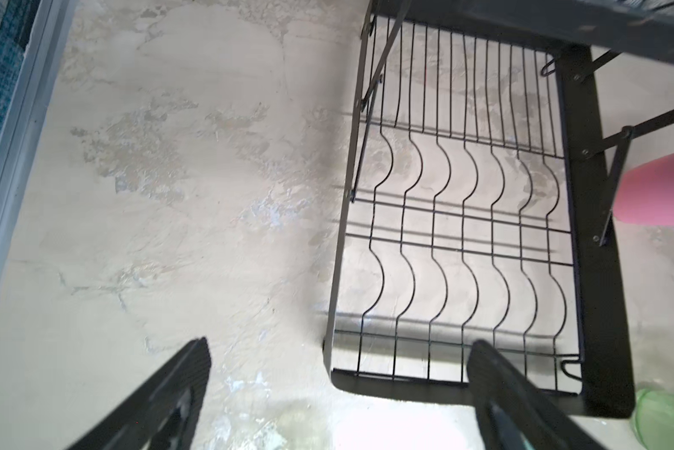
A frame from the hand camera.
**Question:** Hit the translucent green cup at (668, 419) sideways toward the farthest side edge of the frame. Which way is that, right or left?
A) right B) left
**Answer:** B)

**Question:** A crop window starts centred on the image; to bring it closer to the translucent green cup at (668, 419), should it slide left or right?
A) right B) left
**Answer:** A)

